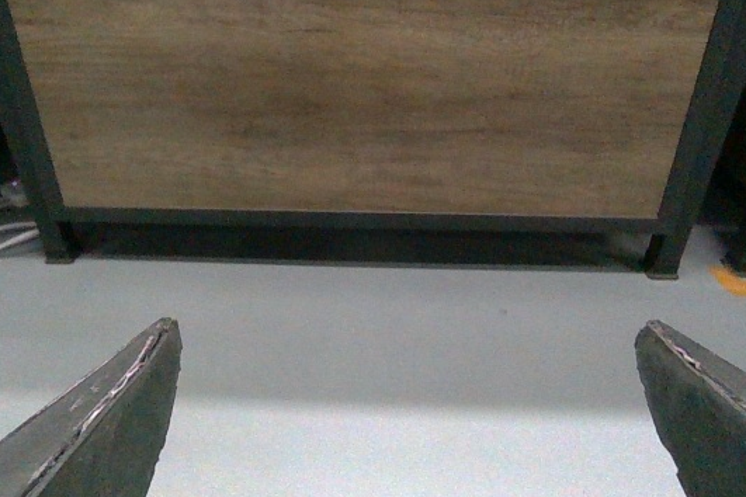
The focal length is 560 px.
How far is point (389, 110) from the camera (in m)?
0.822
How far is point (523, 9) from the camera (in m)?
0.741
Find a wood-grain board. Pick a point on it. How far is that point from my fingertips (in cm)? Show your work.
Where the fingertips would meet: pixel (402, 340), depth ≈ 10.0 cm
Wood-grain board: pixel (332, 75), depth ≈ 79.8 cm
Forward = object depth - fingertip depth = 79.8 - 10.0 = 69.8 cm
Right of the fingertips ≈ -4.5 cm
Down from the fingertips ≈ -22.1 cm
Total distance = √(forward² + right² + down²) = √(69.8² + (-4.5)² + (-22.1)²) = 73.4 cm
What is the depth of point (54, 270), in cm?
97.8
